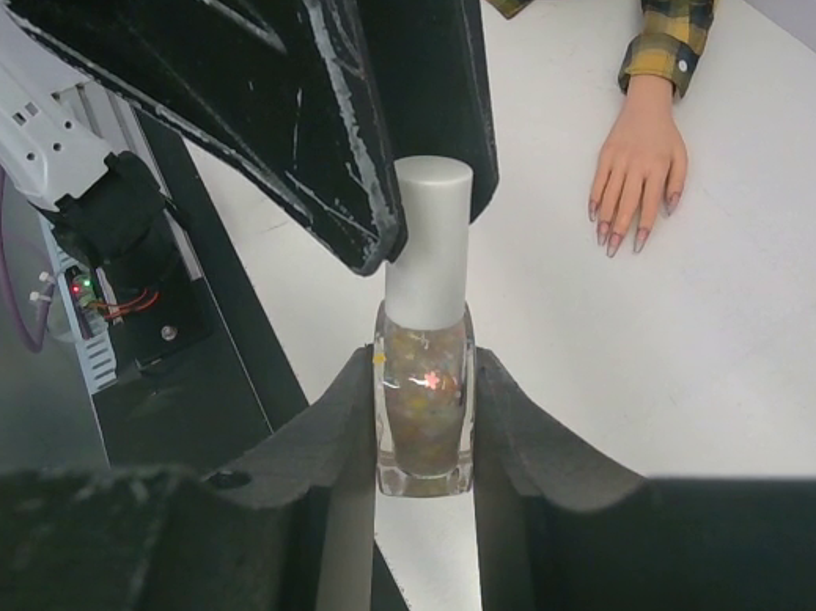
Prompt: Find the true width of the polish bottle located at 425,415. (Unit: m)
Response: 0.019 metres

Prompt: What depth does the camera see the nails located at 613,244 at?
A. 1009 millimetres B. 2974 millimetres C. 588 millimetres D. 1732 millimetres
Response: C

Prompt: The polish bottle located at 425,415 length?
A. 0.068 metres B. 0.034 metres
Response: A

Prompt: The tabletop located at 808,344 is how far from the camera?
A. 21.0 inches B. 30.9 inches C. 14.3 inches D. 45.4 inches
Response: A

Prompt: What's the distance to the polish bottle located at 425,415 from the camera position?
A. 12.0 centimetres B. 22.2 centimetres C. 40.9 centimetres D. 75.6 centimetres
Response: A

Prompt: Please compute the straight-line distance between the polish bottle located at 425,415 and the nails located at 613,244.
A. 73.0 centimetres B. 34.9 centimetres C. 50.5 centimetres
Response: C

